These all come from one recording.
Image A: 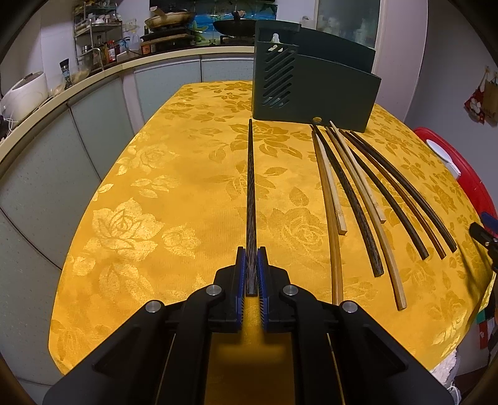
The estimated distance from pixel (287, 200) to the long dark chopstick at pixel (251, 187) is 4 centimetres.
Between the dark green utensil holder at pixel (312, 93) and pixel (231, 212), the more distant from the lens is the dark green utensil holder at pixel (312, 93).
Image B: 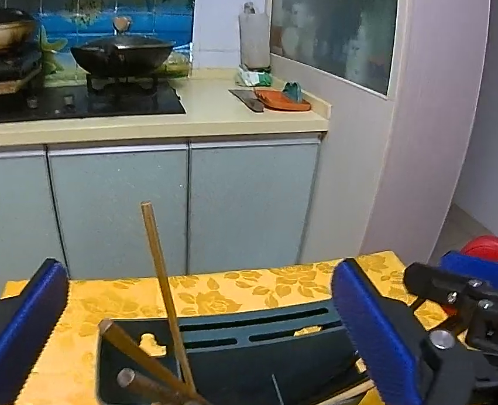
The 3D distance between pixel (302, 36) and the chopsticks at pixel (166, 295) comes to 109 centimetres.
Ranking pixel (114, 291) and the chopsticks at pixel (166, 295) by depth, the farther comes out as pixel (114, 291).
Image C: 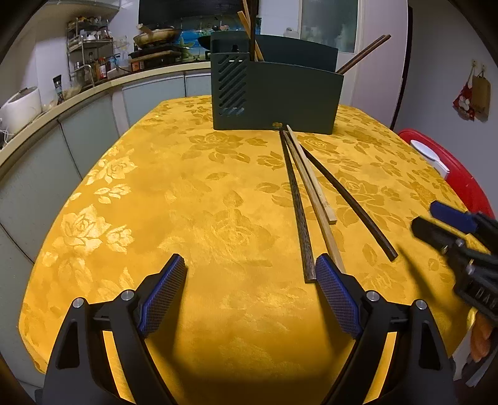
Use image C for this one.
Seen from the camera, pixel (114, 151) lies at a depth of 25 centimetres.
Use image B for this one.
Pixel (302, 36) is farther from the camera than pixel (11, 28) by 32 centimetres.
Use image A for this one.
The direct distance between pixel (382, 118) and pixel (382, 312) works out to 49 centimetres.
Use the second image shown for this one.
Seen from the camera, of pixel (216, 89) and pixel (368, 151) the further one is pixel (216, 89).
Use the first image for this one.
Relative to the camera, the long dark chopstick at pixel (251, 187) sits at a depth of 18 centimetres.
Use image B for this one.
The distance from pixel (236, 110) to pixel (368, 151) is 39 centimetres.
